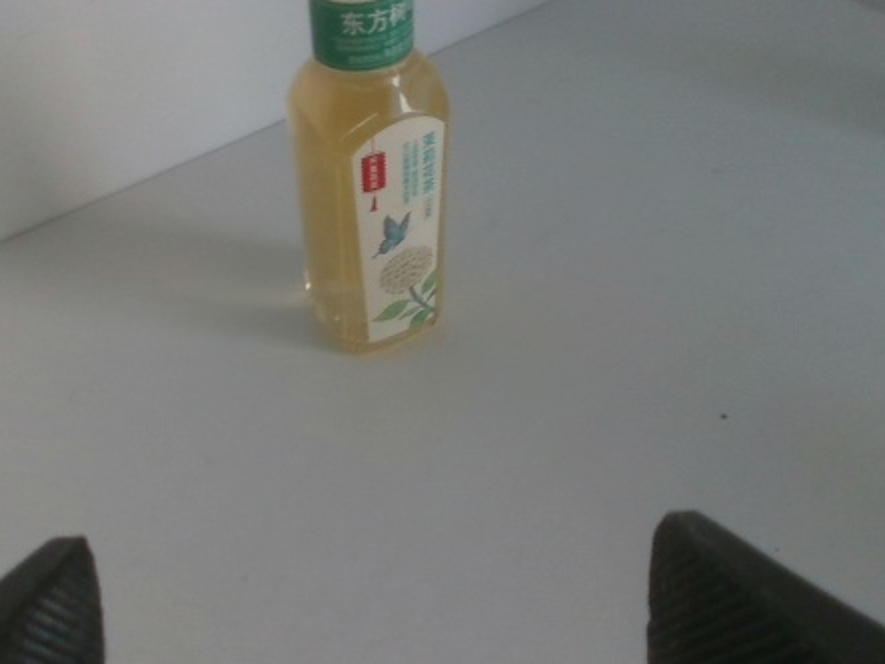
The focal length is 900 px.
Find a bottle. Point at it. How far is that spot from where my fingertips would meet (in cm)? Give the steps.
Where the fingertips would meet: at (383, 596), depth ≈ 11.9 cm
Bottle: at (368, 111), depth ≈ 35.4 cm
Ahead = object depth - fingertip depth = 35.4 - 11.9 = 23.5 cm
Right of the fingertips ≈ 0.2 cm
Down from the fingertips ≈ -12.8 cm
Straight-line distance = √(ahead² + right² + down²) = √(23.5² + 0.2² + (-12.8)²) = 26.8 cm
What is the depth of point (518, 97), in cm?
63.3
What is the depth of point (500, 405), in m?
0.431
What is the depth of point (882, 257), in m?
0.486
